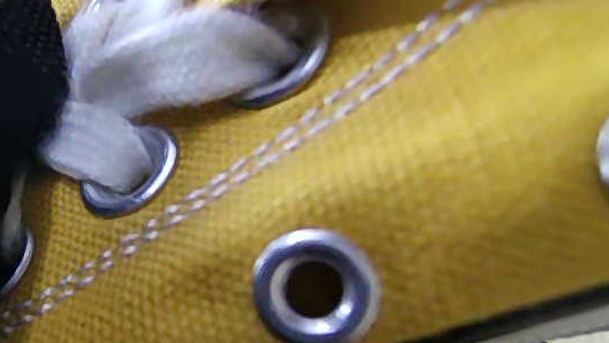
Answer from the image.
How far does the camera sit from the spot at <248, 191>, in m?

0.064 m

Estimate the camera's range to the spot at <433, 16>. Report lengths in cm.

6.9 cm

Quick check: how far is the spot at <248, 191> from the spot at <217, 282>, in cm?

1.0 cm

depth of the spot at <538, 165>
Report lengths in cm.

6.0 cm

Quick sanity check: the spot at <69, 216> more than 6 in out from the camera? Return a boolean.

false

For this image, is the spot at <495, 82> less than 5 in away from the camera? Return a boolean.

true

